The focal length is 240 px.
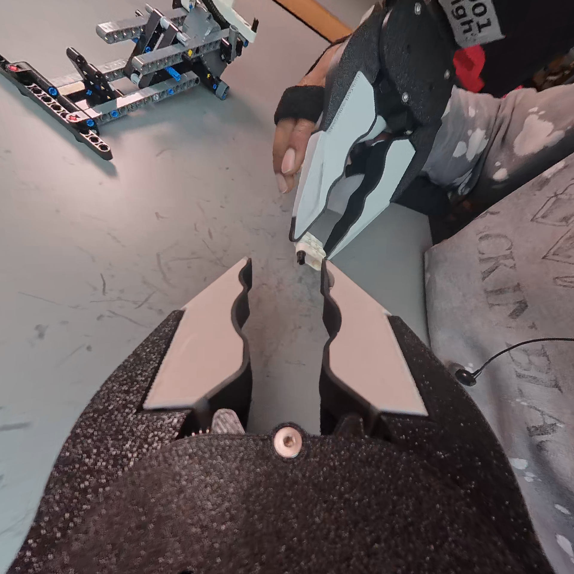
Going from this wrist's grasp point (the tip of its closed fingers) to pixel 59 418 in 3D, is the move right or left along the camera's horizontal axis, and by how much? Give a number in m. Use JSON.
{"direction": "left", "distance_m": 0.107}

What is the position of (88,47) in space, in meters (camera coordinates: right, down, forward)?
(-0.177, -0.213, 0.215)

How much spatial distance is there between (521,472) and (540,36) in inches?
42.99

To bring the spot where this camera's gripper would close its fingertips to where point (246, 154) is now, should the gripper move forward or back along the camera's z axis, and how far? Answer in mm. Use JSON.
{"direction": "forward", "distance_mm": 92}

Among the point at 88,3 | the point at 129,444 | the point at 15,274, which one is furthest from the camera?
the point at 88,3

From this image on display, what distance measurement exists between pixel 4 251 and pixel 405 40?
25.7cm

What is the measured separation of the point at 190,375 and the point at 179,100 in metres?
0.277

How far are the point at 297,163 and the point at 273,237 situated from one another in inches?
2.69

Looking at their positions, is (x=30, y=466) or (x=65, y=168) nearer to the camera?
(x=30, y=466)

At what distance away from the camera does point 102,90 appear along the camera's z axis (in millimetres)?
180

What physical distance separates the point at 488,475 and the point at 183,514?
6.1cm

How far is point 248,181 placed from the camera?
229 mm

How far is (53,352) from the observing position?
0.399ft

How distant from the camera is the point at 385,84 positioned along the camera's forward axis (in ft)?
0.496

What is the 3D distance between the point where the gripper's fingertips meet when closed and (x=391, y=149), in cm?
10.7

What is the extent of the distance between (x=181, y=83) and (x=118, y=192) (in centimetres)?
12.8

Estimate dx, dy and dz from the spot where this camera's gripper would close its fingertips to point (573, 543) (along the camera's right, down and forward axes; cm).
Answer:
(19.2, 18.7, 0.9)

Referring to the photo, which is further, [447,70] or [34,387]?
[447,70]

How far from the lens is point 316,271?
218 millimetres

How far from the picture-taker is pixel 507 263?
22.8 cm

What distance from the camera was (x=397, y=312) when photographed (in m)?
0.240

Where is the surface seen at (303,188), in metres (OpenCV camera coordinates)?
(0.010, -0.061, 0.149)

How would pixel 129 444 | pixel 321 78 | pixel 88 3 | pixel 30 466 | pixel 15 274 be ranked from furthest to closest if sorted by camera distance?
pixel 88 3 → pixel 321 78 → pixel 15 274 → pixel 30 466 → pixel 129 444

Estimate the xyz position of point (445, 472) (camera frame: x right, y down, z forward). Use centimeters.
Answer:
(3.3, 3.9, 5.1)

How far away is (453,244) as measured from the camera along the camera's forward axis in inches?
10.59

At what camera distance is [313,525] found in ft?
0.134

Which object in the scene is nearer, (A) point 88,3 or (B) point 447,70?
(B) point 447,70
